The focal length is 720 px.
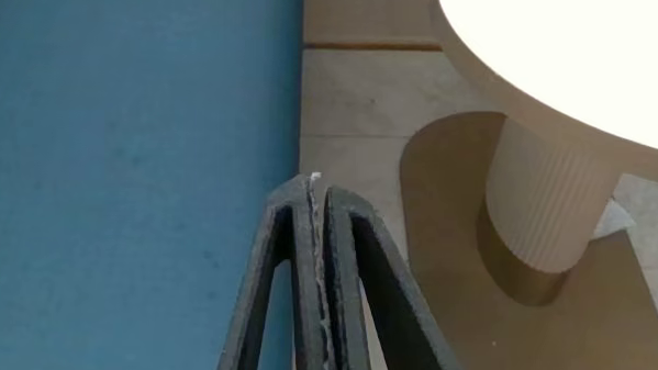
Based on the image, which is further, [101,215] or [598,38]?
[101,215]

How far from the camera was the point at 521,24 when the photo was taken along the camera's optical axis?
17.00 inches

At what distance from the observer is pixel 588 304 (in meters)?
1.271

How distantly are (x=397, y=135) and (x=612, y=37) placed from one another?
1150 mm

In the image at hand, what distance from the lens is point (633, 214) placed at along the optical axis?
4.803 feet

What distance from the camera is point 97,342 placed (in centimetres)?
58.5

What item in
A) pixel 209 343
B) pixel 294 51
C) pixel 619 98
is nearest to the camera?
pixel 619 98

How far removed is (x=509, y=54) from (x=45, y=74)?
2.066 feet

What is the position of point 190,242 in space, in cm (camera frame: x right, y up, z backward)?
(-13.1, -5.4, -67.0)

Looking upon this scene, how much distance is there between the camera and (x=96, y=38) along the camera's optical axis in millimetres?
911

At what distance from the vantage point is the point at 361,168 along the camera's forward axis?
1.503 meters

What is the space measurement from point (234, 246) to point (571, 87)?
0.366 meters

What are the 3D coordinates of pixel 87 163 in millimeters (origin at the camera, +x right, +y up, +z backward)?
(-256, 24, -744)

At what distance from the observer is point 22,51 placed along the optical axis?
88.8 cm

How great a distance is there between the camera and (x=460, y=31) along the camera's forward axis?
420mm

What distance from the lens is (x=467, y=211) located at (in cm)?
140.7

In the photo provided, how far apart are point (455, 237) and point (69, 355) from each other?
90.1 cm

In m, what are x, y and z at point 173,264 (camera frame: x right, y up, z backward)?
(-0.144, -0.072, -0.651)

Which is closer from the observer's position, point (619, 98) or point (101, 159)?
point (619, 98)

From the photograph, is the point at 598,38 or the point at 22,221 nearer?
the point at 598,38

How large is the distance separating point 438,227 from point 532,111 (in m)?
1.002

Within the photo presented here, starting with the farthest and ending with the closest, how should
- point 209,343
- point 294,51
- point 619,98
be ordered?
point 294,51, point 209,343, point 619,98

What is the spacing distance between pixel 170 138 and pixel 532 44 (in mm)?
457
